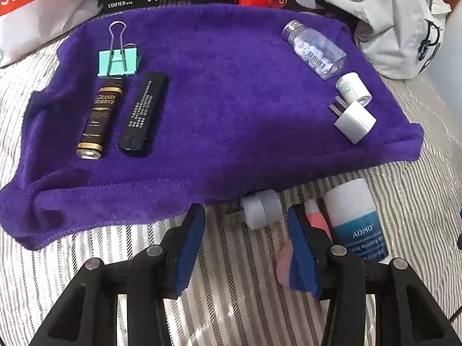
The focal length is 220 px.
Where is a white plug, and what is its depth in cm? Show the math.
Position in the image: (262, 209)
Opposite edges: (248, 195), (260, 228)
Apparent size = sqrt((260 - 248)**2 + (228 - 195)**2) = 35 px
Physical size ~ 2.2 cm
Depth = focal length * physical size / apparent size = 220 * 2.2 / 35 = 13.8 cm
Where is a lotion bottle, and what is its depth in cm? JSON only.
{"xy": [356, 220], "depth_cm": 12.5}
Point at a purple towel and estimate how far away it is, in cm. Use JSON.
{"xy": [214, 107], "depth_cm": 17.7}
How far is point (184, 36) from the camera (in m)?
0.212
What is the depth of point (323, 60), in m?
0.209
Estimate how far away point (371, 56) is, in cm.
26.6
